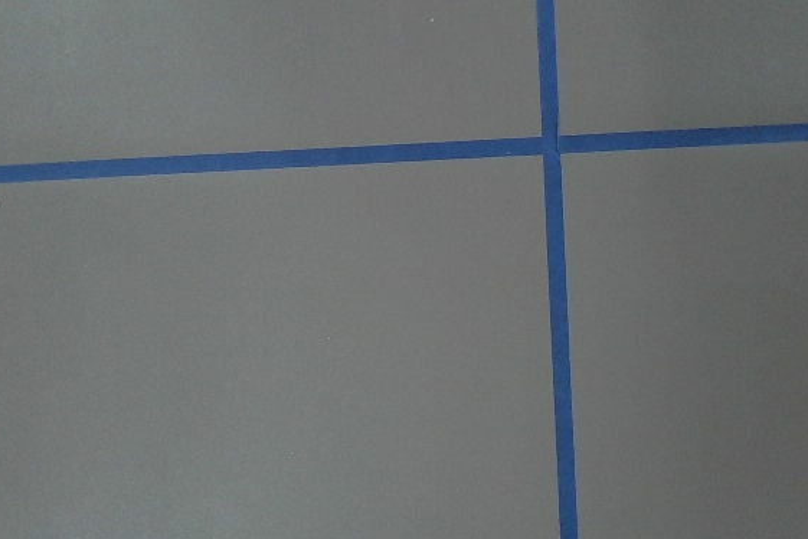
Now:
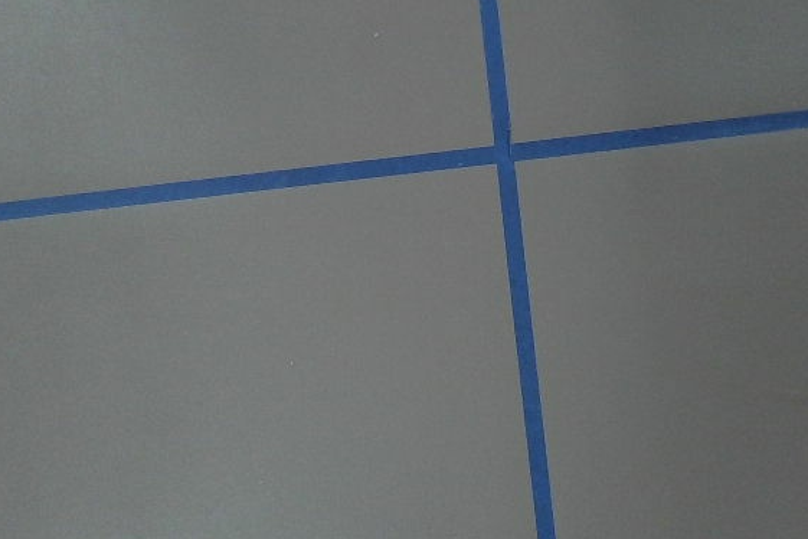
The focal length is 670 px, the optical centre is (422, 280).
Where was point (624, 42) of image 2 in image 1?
[676, 43]
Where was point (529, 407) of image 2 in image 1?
[559, 397]
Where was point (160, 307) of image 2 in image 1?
[201, 275]
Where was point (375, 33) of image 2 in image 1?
[431, 19]
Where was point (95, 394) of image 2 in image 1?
[131, 357]
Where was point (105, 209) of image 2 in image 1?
[153, 175]
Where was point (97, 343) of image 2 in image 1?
[136, 307]
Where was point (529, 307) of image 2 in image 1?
[565, 298]
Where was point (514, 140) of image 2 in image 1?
[562, 132]
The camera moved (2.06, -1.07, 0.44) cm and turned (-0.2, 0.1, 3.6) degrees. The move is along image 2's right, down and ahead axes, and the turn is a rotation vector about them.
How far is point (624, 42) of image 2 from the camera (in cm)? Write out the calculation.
In image 1: (676, 43)
Lens distortion: small
Corrected for the turn = (676, 43) rotated by (0.2, -0.1, -3.6) degrees = (660, 25)
Parallax in x = 660 - 624 = 36 px
Pixels from centre = 660 - 422 = 238 px
Depth = (focal length · move right - pixels from centre · move ahead) / parallax = (670 · 2.06 - 238 · 0.44) / 36 = (1380.2 - 104.72) / 36 = 1275.48 / 36 = 35.4 cm
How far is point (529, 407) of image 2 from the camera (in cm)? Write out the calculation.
In image 1: (559, 397)
Lens distortion: small
Corrected for the turn = (559, 397) rotated by (0.2, -0.1, -3.6) degrees = (565, 386)
Parallax in x = 565 - 529 = 36 px
Pixels from centre = 565 - 422 = 143 px
Depth = (focal length · move right - pixels from centre · move ahead) / parallax = (670 · 2.06 - 143 · 0.44) / 36 = (1380.2 - 62.92) / 36 = 1317.28 / 36 = 36.6 cm
